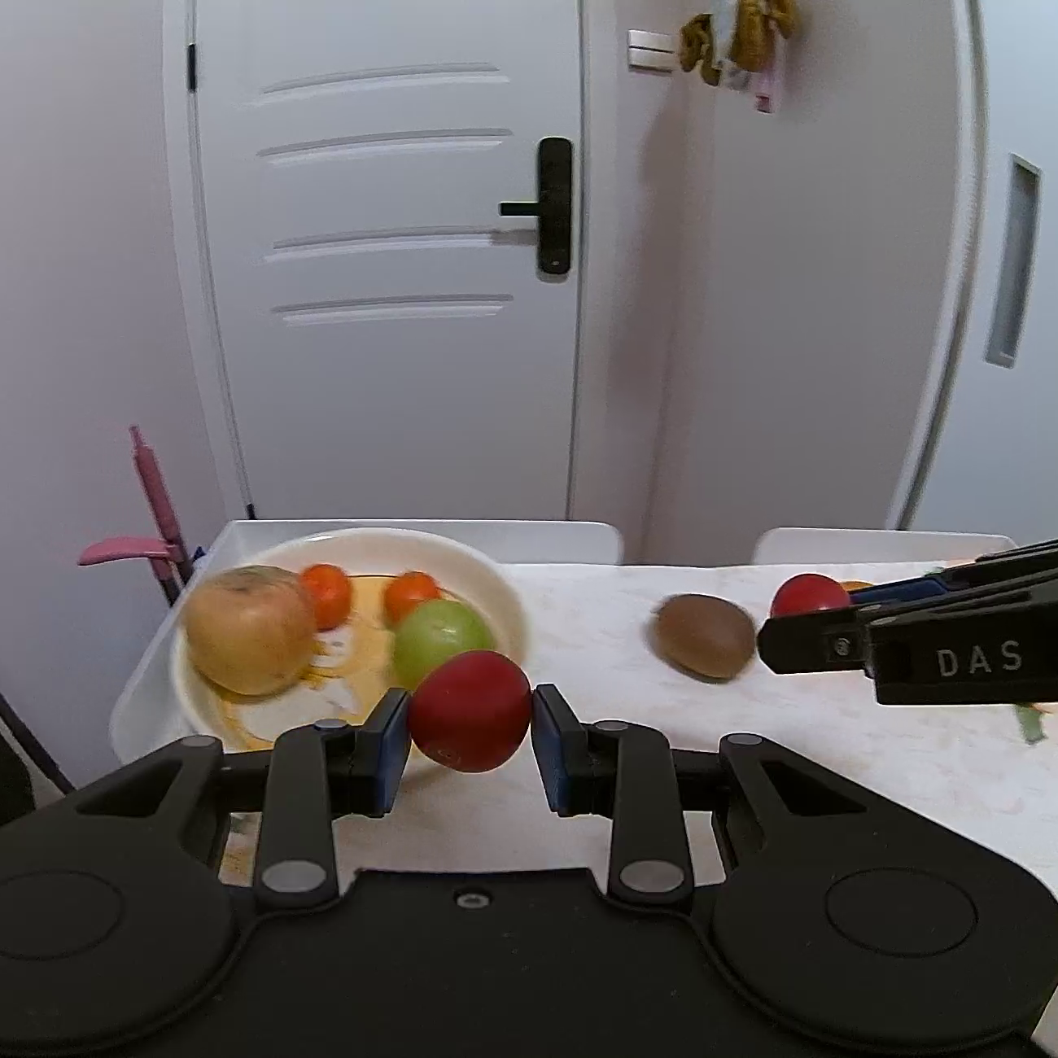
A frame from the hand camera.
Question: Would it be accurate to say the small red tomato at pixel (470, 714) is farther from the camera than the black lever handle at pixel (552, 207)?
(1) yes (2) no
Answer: 2

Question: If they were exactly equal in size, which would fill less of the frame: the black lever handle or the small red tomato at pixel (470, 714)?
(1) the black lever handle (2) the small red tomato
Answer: 1

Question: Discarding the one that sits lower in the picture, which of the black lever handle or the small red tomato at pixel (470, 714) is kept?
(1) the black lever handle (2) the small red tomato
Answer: 1

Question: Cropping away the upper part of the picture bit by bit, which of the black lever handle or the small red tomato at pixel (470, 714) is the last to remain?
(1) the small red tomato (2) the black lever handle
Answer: 1

